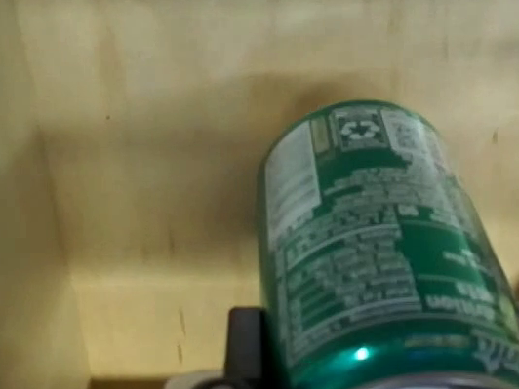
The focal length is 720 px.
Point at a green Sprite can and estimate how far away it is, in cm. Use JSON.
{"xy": [407, 356], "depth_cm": 12.3}
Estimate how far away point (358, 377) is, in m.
0.124
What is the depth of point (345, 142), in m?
0.171
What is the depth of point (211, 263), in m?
0.253
